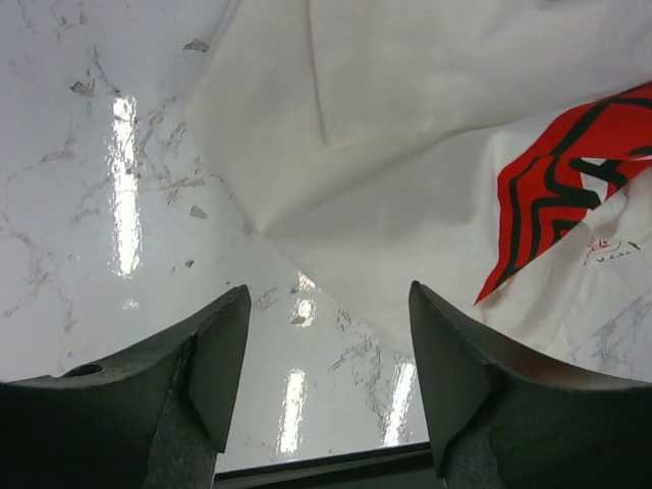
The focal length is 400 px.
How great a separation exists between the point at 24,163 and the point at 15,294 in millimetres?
77

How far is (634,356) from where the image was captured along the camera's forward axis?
42.4cm

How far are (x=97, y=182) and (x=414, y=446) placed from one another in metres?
0.343

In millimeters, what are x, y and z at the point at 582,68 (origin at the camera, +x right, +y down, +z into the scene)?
(179, -126, 281)

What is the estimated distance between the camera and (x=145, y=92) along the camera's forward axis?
0.211 meters

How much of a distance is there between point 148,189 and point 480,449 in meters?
0.214

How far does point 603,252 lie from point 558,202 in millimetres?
139

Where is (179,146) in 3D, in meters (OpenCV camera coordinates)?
(-0.086, -0.056, 0.225)

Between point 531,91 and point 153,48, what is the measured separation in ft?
0.796

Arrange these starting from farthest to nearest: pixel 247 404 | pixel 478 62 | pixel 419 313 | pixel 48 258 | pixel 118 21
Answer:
pixel 247 404
pixel 478 62
pixel 48 258
pixel 118 21
pixel 419 313

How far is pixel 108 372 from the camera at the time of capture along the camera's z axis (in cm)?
7.2

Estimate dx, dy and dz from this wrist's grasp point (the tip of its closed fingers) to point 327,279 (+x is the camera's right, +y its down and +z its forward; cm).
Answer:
(-0.1, 0.5, 13.4)

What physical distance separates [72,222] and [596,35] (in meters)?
0.361

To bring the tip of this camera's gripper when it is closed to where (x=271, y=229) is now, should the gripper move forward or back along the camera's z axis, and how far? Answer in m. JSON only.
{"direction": "forward", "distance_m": 0.108}

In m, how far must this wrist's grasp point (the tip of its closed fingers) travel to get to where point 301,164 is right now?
0.122

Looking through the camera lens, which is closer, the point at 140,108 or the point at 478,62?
the point at 140,108

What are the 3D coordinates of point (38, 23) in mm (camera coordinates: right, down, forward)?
(-140, -106, 188)

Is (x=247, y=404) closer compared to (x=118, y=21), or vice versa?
(x=118, y=21)

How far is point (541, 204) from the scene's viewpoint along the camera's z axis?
0.259 meters

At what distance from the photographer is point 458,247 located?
11.82 inches

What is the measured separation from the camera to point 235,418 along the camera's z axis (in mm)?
303

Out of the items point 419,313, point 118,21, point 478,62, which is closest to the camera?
point 419,313

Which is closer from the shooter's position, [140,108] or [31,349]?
[140,108]

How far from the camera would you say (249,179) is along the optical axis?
0.795 feet

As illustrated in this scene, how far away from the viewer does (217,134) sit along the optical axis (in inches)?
8.98

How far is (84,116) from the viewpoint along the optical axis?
206 mm

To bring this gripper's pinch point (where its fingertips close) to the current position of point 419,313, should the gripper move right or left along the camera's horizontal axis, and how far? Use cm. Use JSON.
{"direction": "right", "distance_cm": 3.1}
